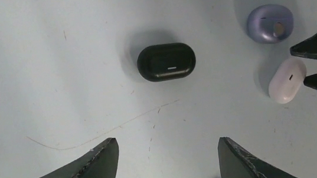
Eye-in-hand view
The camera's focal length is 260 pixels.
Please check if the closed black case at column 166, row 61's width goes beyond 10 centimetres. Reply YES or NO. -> NO.
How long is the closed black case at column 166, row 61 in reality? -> Looks like 6.6 centimetres.
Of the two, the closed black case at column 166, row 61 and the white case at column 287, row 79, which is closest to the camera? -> Pretty sure it's the closed black case.
